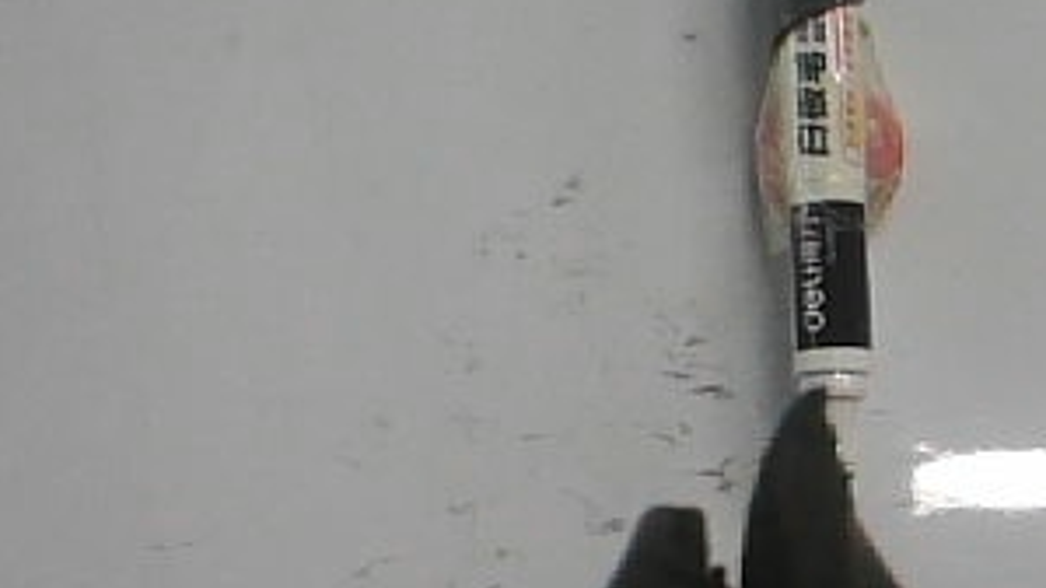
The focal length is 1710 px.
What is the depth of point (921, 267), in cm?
34.1
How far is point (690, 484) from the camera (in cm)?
33.4
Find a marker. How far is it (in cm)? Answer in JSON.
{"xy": [816, 113], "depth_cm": 32.2}
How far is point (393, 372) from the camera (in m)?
0.34
